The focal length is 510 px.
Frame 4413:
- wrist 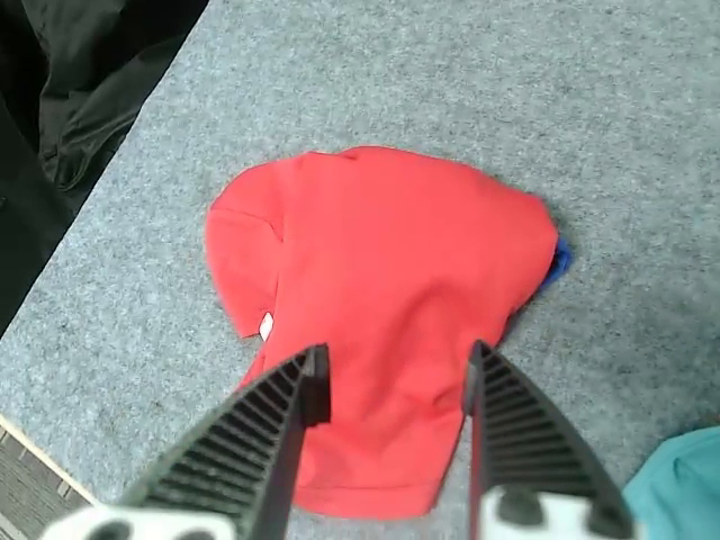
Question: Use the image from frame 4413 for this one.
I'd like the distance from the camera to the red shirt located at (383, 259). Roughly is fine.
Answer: 11 inches

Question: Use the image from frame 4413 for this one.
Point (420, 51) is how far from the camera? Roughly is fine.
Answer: 15 inches

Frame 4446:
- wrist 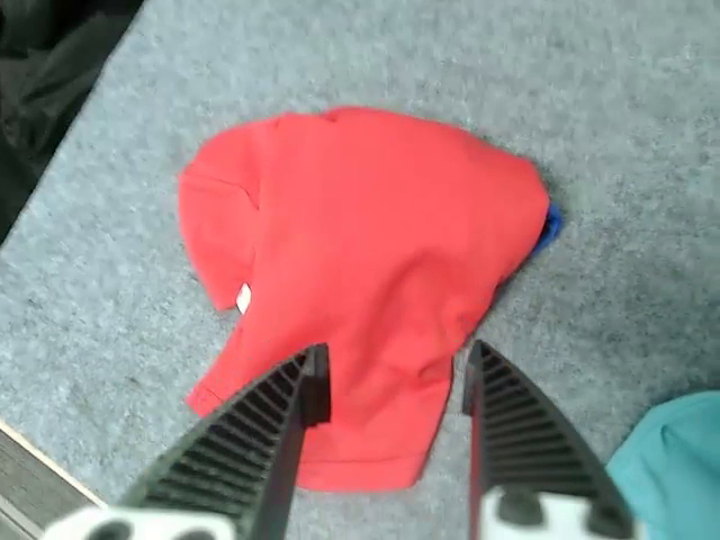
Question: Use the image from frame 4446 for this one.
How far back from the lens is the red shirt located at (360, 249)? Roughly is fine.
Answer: 10 inches

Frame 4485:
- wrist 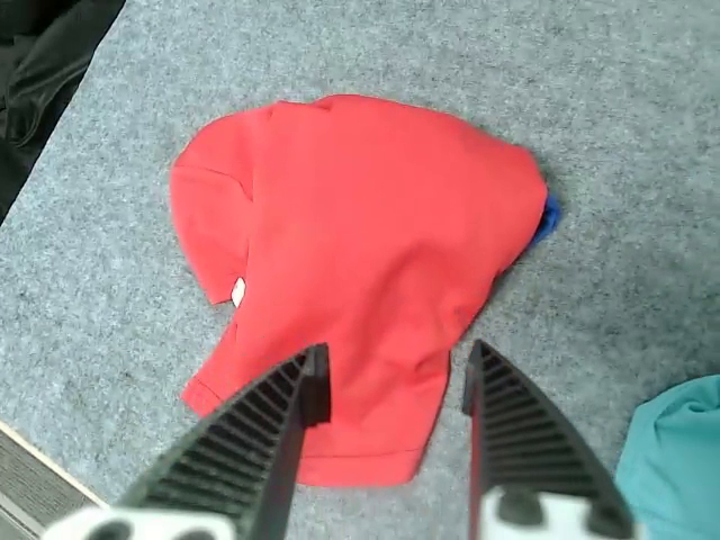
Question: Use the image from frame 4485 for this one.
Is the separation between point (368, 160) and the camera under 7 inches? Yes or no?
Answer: No

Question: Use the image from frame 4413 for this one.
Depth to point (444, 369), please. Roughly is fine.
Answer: 12 inches

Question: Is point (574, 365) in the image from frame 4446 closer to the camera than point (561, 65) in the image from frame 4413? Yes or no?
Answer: Yes

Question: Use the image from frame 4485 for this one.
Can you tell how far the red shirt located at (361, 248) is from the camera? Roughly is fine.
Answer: 10 inches

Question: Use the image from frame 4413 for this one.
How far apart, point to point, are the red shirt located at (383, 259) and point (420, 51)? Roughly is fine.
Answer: 7 inches

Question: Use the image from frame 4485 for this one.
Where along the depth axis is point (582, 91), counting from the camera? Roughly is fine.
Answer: 12 inches

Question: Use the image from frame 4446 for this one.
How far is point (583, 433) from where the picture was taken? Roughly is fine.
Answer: 11 inches

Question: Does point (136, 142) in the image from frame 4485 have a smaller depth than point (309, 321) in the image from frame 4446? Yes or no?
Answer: No

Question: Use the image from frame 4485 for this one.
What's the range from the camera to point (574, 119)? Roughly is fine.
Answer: 12 inches

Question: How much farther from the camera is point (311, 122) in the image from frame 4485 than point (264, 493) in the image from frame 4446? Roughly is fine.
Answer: 8 inches

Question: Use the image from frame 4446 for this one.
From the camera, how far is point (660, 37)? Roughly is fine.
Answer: 12 inches

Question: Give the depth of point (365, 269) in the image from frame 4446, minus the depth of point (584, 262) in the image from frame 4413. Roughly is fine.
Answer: -2 inches

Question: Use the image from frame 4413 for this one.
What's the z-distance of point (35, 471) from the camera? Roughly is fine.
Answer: 45 inches

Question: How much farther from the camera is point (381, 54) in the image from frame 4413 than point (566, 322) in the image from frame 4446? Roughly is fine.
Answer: 4 inches

